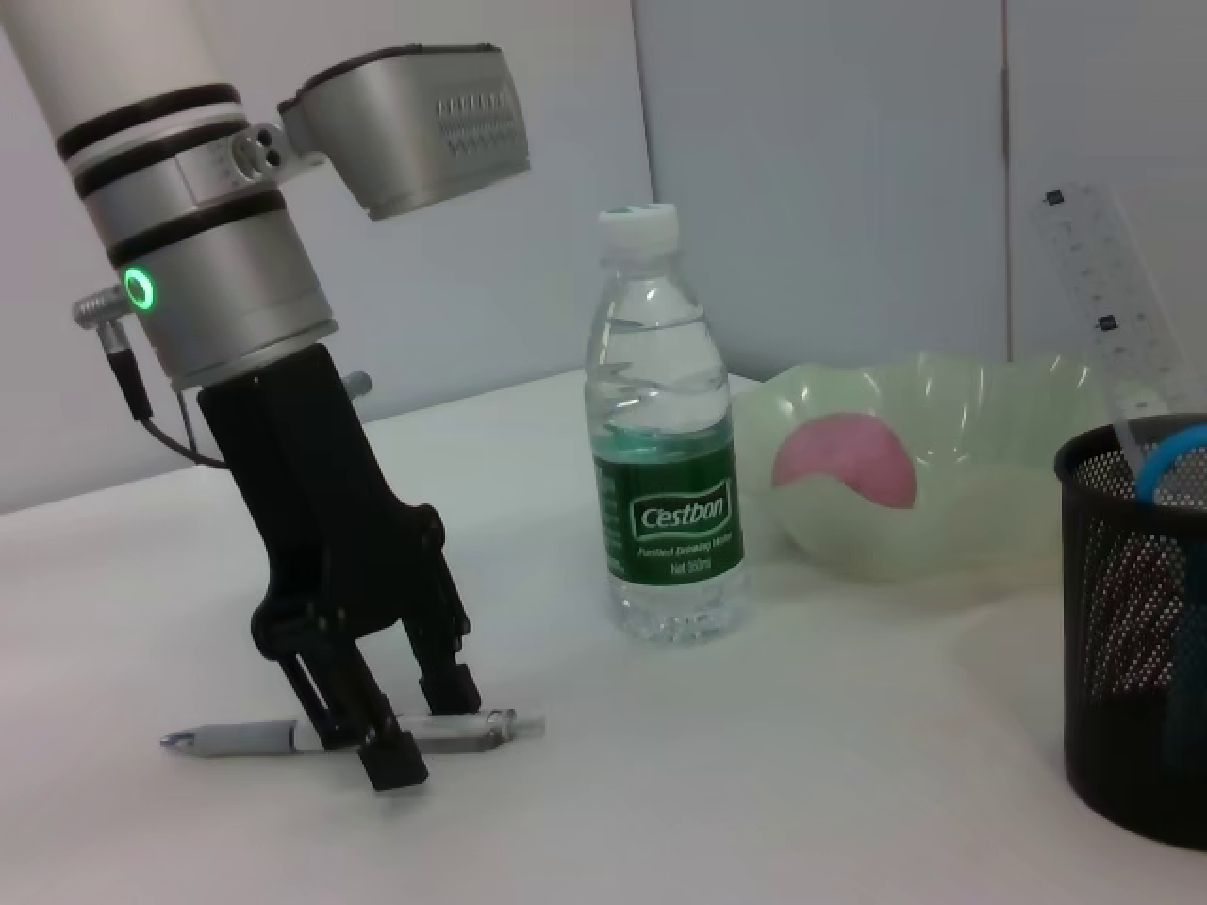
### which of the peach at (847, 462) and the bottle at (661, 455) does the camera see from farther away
the peach

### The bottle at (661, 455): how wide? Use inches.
2.2 inches

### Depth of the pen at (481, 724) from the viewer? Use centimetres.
42.5 centimetres

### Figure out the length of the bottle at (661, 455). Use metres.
0.179 metres

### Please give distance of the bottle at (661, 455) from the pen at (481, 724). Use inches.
4.8 inches

